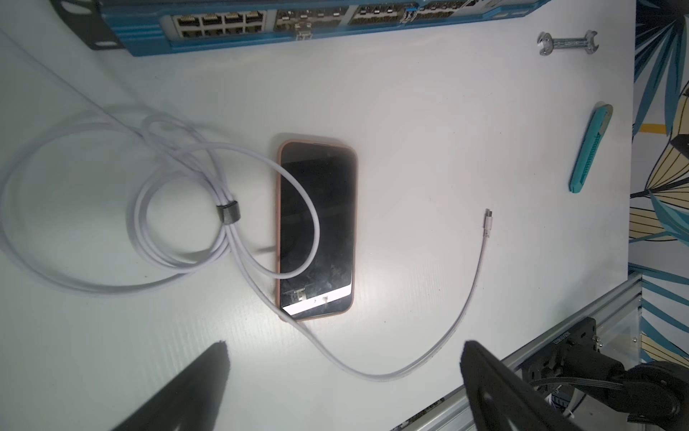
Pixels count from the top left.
by how far is the dark clip at pixel [227, 213] above or below the gripper axis in the wrist cam image
(in centimetres)
up 0.6

From the camera, how far is the dark clip at pixel [227, 213] (centimetres)? Digits only.
18.2

Estimate how far the dark clip at pixel [227, 213] sits to the left or right of the gripper tips. (in centimetres)
left 8.8

